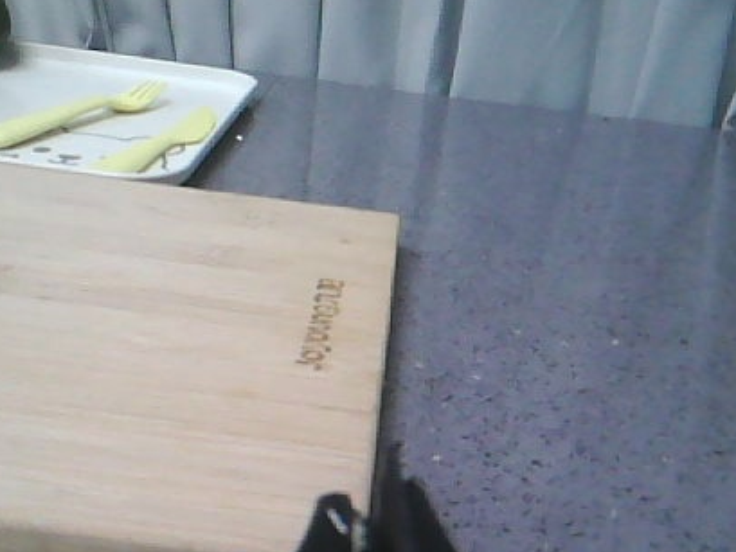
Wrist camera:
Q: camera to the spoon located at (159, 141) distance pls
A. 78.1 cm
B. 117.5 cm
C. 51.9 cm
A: C
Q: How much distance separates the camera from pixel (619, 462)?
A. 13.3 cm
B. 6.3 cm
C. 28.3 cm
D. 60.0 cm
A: C
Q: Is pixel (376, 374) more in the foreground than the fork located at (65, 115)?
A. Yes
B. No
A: A
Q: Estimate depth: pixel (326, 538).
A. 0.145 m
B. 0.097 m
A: B
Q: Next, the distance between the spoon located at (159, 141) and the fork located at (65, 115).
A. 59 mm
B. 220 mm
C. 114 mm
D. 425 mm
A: A
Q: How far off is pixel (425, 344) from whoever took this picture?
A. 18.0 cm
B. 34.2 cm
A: B
